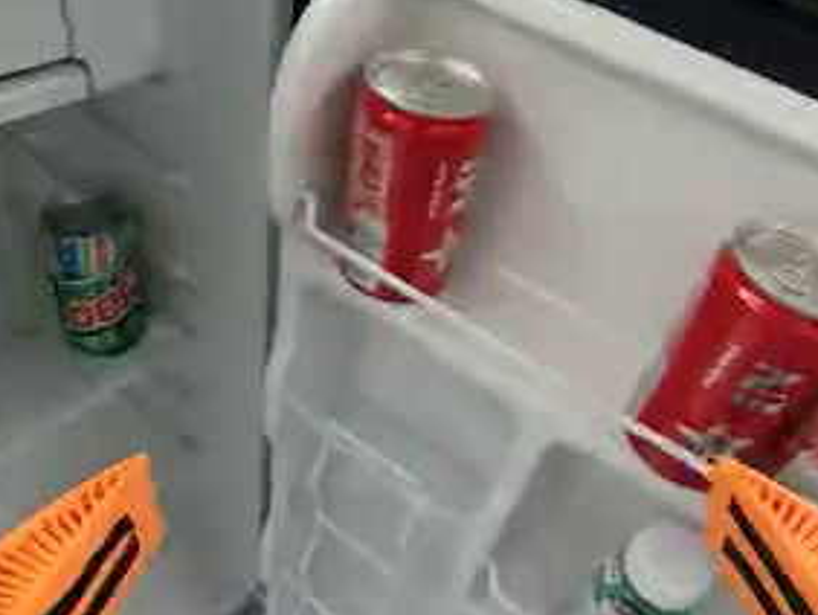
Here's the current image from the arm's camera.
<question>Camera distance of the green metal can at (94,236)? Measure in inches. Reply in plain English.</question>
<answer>Looking through the camera, the green metal can at (94,236) is about 18.5 inches away.</answer>
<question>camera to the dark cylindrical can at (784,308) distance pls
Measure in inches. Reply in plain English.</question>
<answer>The dark cylindrical can at (784,308) sits 9.0 inches from the camera.</answer>
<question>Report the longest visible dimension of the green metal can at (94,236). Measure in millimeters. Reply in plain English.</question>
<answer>Lengthwise, the green metal can at (94,236) comes in at around 122 millimeters.</answer>
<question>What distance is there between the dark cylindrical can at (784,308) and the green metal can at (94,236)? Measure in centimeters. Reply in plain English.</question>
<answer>Straight-line distance, the dark cylindrical can at (784,308) to the green metal can at (94,236): 42.6 centimeters.</answer>
